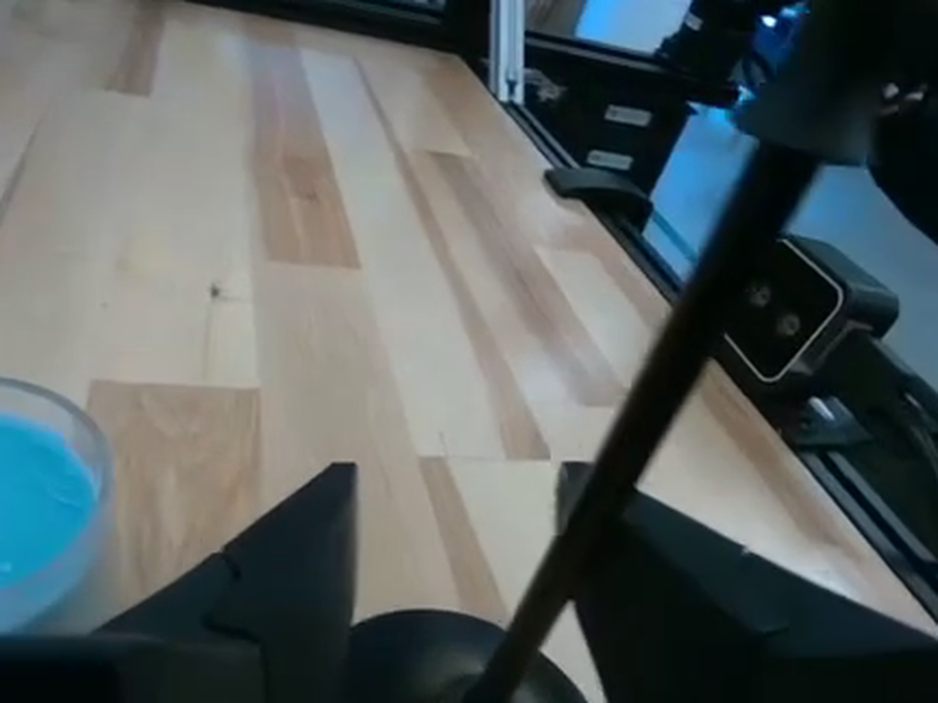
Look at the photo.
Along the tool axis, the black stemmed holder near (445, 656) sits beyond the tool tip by 19 millimeters.
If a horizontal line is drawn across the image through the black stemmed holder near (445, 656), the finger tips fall above it.
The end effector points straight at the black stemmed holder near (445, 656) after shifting 1 millimeter left and 47 millimeters down.
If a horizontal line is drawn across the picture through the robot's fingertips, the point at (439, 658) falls below it.
